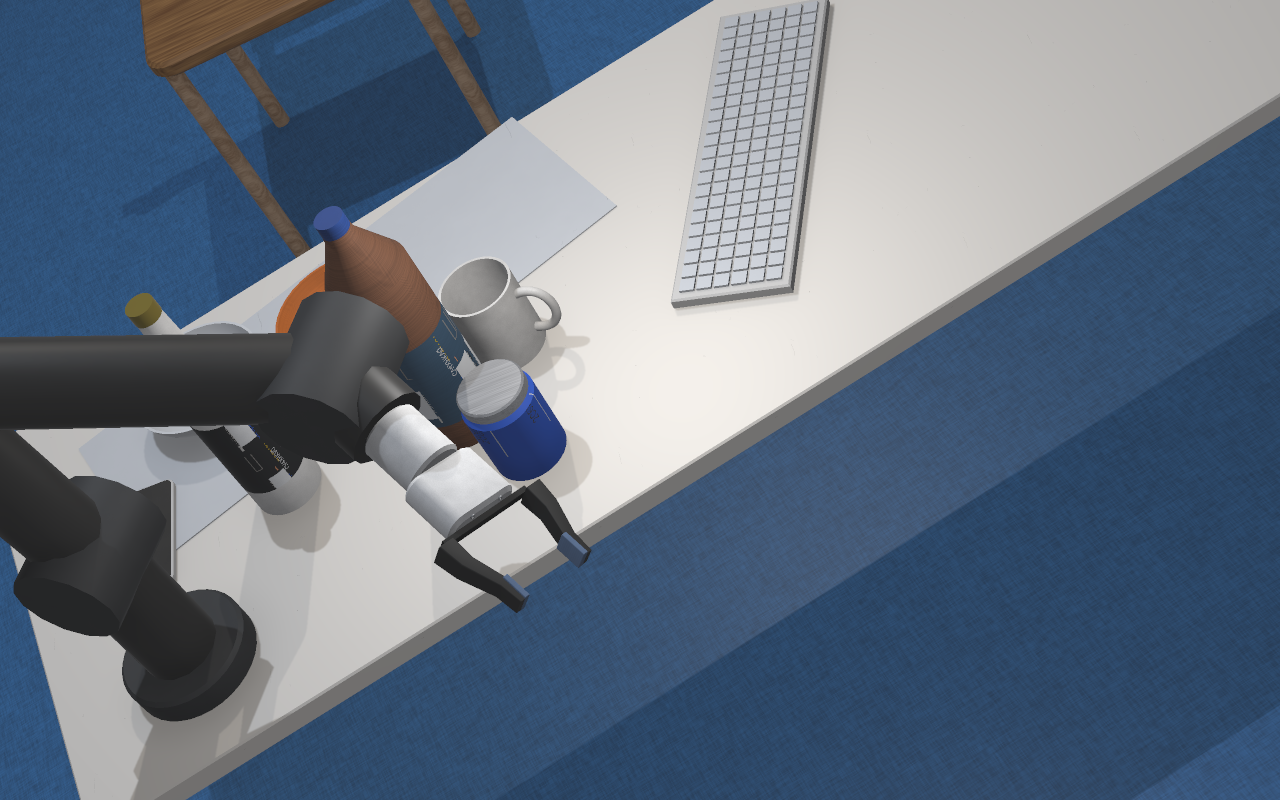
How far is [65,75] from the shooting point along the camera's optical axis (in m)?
3.975

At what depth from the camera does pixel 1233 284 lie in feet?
8.640

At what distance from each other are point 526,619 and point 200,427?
0.807 m

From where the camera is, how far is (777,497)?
105.82 inches

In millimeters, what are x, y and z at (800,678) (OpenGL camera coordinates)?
(199, -345, -2500)

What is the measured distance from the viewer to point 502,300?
2063 mm

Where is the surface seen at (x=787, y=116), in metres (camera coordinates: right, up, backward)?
(0.160, 0.308, -2.195)

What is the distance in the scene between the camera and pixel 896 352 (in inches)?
78.05

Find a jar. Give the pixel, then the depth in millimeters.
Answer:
[511,420], 1951 millimeters

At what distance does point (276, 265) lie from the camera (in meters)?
3.371

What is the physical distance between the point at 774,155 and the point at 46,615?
88.1 centimetres

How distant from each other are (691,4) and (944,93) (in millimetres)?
1319

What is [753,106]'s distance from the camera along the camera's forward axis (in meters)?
2.221

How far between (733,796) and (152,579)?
83.4 centimetres

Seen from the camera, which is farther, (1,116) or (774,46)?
(1,116)

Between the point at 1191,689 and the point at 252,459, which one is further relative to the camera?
the point at 1191,689

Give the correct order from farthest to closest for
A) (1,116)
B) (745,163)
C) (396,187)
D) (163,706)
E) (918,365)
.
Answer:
(1,116), (396,187), (918,365), (745,163), (163,706)

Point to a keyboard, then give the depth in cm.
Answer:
(753, 156), 217.1 cm

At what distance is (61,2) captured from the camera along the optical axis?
13.627 feet
